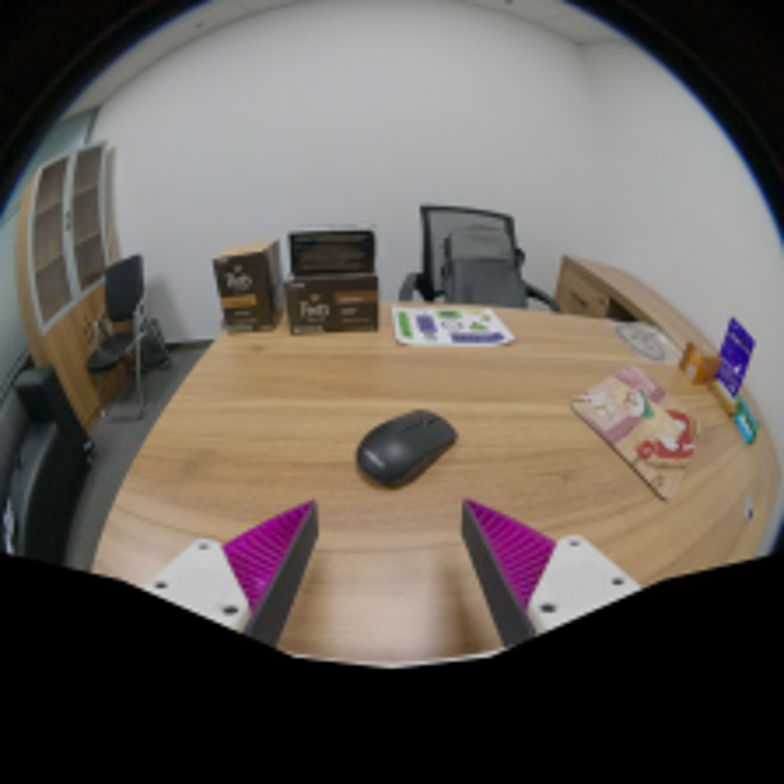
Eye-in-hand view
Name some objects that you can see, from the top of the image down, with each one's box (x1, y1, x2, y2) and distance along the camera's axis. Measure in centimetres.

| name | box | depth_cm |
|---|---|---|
| black chair | [399, 206, 560, 312] | 106.2 |
| wooden cabinet | [556, 256, 718, 354] | 101.5 |
| white printed paper | [392, 304, 514, 346] | 51.3 |
| black computer mouse | [357, 410, 458, 486] | 27.1 |

